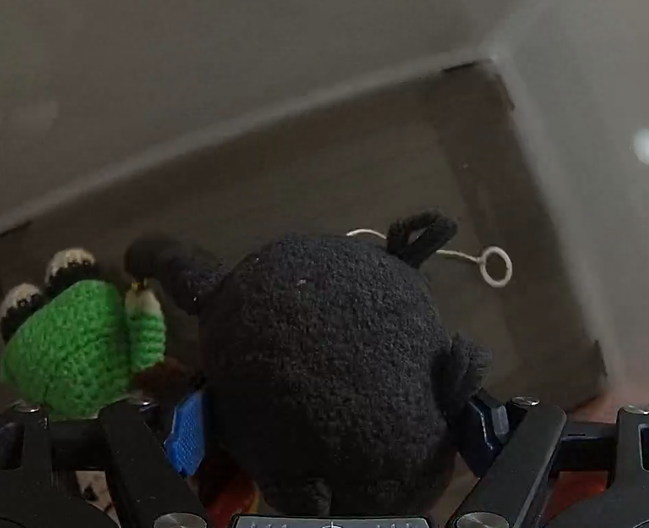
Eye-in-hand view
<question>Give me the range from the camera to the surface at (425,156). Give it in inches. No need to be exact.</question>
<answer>Around 9 inches</answer>
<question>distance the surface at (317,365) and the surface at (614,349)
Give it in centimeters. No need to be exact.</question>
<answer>Around 20 centimeters</answer>
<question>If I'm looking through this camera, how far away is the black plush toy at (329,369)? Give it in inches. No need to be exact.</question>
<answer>Around 5 inches</answer>
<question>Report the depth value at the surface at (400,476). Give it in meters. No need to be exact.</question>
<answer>Around 0.11 meters</answer>
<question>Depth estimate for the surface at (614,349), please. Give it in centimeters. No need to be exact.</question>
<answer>Around 24 centimeters</answer>
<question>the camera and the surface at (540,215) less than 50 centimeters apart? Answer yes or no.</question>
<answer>Yes</answer>
